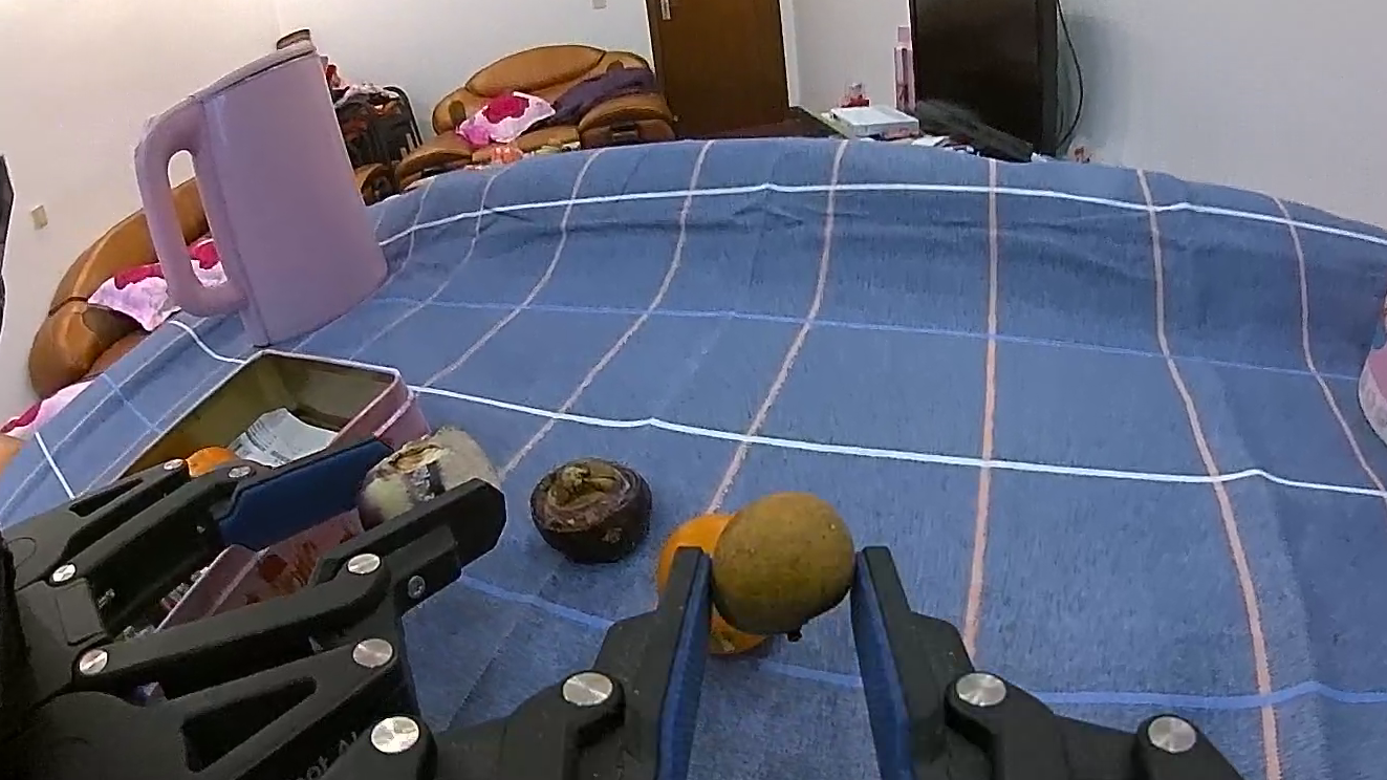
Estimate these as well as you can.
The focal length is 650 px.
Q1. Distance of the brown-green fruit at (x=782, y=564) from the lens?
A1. 0.108 m

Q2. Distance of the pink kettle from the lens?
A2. 0.326 m

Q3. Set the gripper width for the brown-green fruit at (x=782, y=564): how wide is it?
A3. 0.025 m

